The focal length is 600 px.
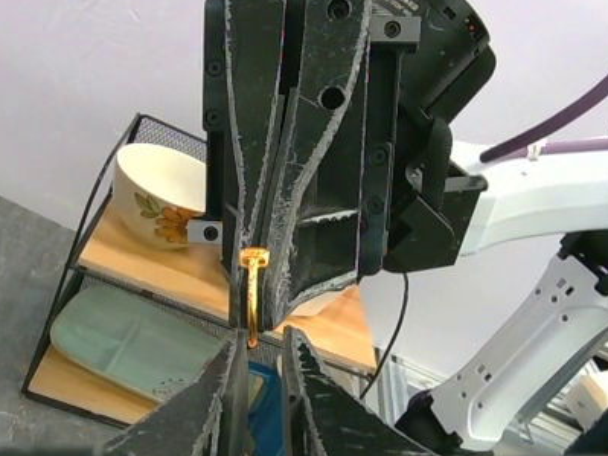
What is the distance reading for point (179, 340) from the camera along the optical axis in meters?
0.668

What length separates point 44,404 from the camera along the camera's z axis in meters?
0.545

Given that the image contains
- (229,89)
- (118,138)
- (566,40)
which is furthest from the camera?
(118,138)

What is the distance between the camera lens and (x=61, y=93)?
30.89 inches

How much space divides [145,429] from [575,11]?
2.532ft

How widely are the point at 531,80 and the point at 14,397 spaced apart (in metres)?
0.678

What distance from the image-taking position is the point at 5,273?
670mm

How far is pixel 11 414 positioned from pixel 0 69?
473 mm

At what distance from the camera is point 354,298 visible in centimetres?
60.7

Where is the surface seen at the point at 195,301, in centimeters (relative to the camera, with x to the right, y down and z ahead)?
(-9.4, 6.4, 51.4)

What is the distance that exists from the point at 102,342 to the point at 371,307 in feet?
1.403

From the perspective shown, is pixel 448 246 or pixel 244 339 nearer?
pixel 244 339

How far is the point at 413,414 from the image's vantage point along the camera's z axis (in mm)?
590

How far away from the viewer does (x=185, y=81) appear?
30.55 inches

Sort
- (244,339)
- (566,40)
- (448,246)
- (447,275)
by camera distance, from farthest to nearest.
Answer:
(447,275), (566,40), (448,246), (244,339)

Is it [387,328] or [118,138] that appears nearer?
[118,138]

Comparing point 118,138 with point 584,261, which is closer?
point 584,261

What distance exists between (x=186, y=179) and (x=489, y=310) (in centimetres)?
53.6

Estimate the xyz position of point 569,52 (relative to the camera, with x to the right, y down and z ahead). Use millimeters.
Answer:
(314, -207, 740)

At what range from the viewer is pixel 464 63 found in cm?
29.6

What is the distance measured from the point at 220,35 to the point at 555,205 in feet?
0.862

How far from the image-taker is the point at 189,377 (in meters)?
0.633

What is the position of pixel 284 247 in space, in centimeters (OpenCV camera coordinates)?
(-0.6, 0.6, 16.4)
